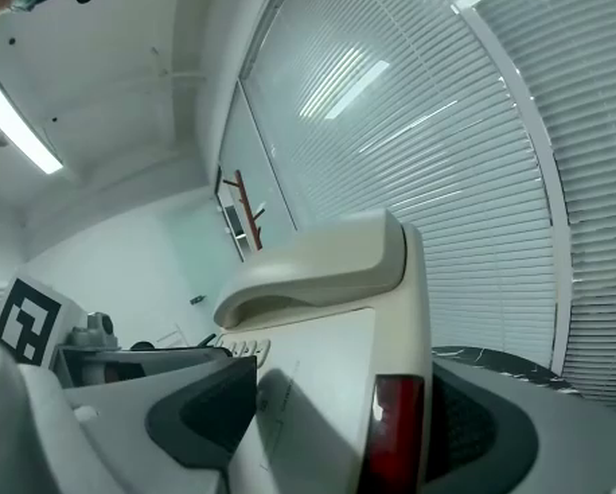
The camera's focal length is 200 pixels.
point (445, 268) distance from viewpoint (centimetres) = 48.9
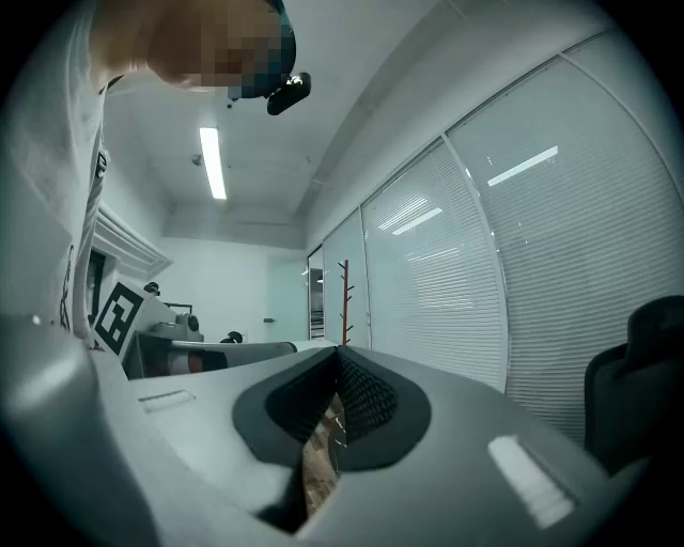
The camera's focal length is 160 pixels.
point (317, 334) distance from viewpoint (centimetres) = 301.7
